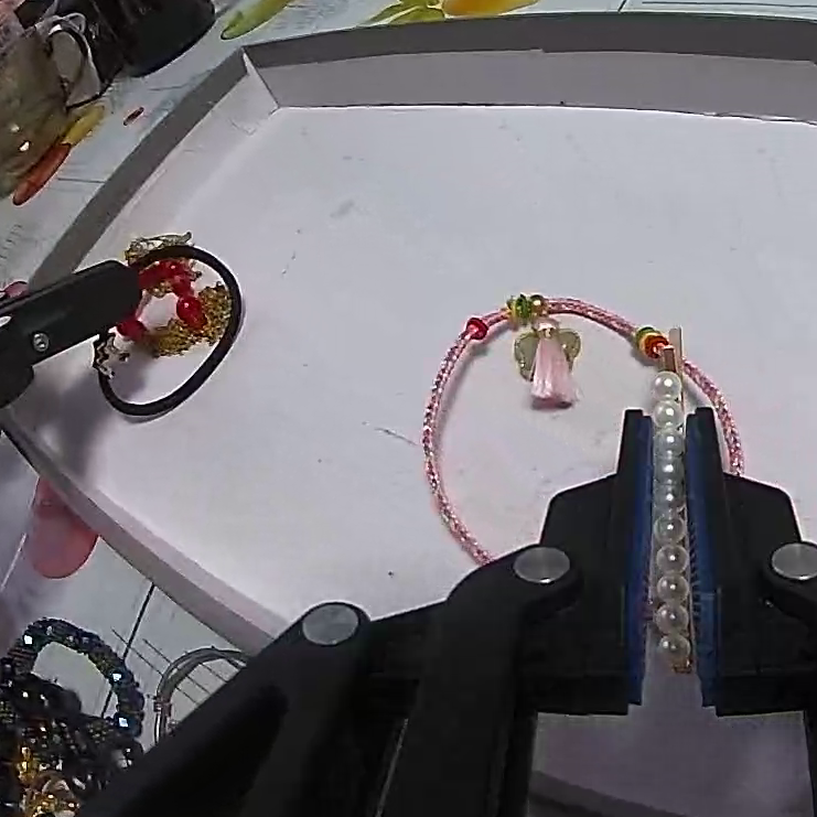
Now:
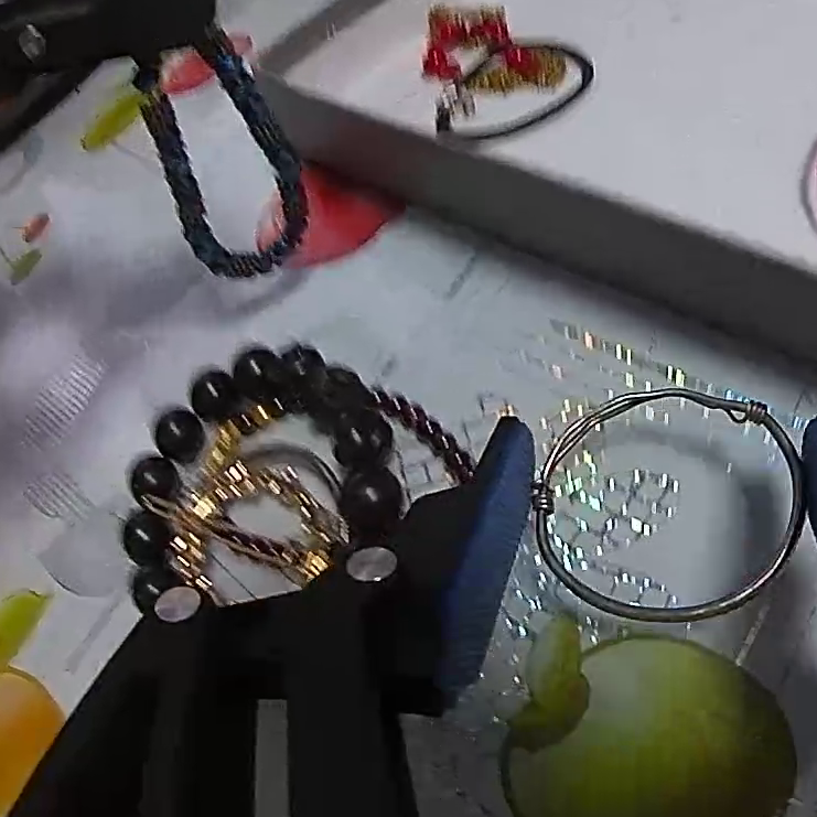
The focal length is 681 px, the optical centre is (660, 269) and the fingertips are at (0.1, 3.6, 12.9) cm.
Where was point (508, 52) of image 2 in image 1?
[183, 299]
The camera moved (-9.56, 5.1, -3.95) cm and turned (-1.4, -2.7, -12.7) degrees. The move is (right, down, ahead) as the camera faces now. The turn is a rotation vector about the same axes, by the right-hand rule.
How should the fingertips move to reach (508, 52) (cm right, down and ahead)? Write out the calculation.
In image 1: (183, 299)
Lens distortion: too large to triangulate
Depth: about 24.0 cm
Right of the camera: about -5.7 cm
Down from the camera: about -8.1 cm
From the fingertips = (right, down, depth) - fingertips = (-5.7, -8.1, 24.0) - (0.1, 3.6, 12.9) = (-5.8, -11.7, 11.1) cm
Between the fingers? no
